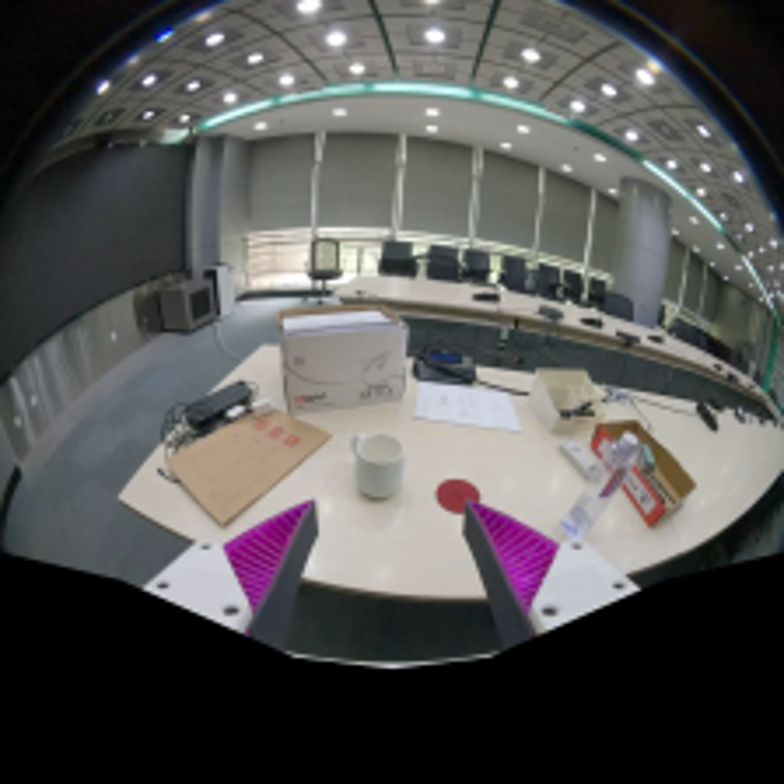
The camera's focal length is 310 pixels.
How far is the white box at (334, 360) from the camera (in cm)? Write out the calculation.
True size ≈ 31.1 cm
Opposite edges: (281, 360), (404, 360)
Size in the image = 404 - 281 = 123 px
Distance = focal length × true size / size in the image = 310 × 31.1 / 123 = 78.4 cm
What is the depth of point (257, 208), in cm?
422.8
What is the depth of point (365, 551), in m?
0.454
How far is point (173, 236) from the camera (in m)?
2.907
